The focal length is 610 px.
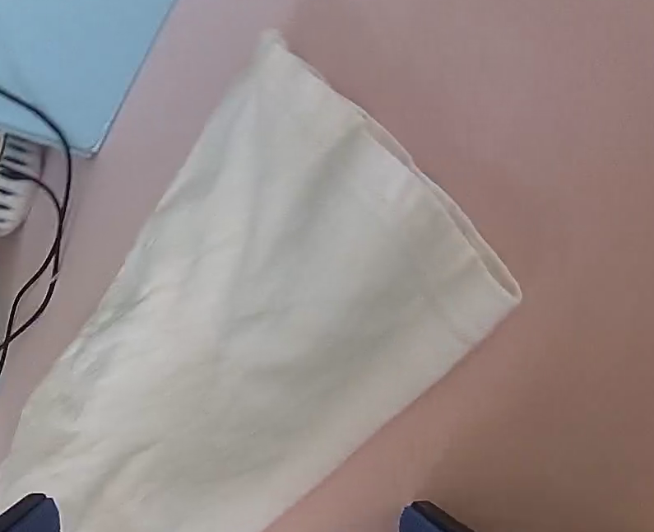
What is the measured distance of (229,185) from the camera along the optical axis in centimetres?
24.5

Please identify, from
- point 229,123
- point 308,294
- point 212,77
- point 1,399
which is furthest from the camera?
point 1,399

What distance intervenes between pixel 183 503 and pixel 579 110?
0.612 feet

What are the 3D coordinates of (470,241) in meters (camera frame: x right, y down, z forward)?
(0.037, -0.007, 0.158)

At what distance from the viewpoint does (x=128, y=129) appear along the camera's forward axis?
15.31 inches

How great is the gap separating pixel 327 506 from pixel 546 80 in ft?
0.437

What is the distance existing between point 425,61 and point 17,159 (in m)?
0.456

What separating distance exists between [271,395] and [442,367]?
6.7 cm

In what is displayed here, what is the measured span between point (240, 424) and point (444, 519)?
97 millimetres

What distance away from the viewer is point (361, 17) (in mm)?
225

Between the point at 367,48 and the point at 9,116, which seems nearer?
the point at 367,48

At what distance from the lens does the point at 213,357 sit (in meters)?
0.224

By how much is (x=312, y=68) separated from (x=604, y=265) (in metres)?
0.150

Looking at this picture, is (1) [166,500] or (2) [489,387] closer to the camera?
(2) [489,387]

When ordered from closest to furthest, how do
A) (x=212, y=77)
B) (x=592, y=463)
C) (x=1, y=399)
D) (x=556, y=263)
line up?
(x=592, y=463)
(x=556, y=263)
(x=212, y=77)
(x=1, y=399)

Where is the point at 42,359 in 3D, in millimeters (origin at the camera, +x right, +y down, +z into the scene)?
(-201, 63, 402)

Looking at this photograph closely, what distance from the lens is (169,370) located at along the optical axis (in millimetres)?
240

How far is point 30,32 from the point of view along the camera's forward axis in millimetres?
357

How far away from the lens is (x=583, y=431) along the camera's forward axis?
0.121m

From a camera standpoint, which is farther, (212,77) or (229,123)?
(212,77)

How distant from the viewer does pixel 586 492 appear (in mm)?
115

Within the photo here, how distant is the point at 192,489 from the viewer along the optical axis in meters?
0.212

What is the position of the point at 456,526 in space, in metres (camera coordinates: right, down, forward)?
(0.028, 0.051, 0.116)
